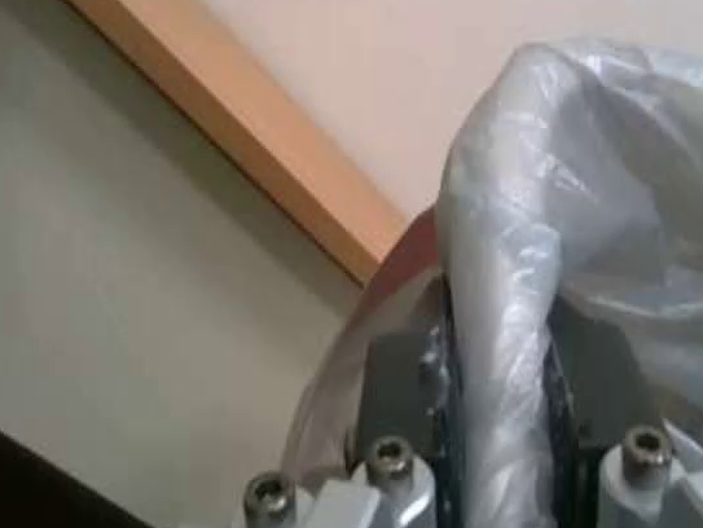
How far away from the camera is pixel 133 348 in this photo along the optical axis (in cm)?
33.1

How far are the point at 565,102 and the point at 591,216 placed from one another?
24 mm

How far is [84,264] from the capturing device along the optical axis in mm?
320

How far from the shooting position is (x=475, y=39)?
0.512m

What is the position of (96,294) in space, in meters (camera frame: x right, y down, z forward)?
(-0.122, 0.011, 0.324)

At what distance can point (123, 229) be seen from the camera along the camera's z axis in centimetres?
31.8

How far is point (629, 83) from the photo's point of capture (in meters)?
0.146

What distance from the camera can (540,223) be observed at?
0.436ft

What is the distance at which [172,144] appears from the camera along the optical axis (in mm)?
309

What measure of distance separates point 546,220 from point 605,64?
0.111ft

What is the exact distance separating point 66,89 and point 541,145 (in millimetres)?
234

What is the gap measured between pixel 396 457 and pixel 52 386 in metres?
0.279

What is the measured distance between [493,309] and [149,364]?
9.85 inches

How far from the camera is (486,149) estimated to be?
13.7 cm

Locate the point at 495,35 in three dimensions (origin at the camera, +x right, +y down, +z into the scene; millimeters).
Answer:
(118, -140, 505)

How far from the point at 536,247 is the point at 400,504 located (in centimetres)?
5.3

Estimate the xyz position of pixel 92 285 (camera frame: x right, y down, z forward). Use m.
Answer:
(-0.123, 0.008, 0.323)

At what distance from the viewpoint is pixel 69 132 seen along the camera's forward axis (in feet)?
0.997
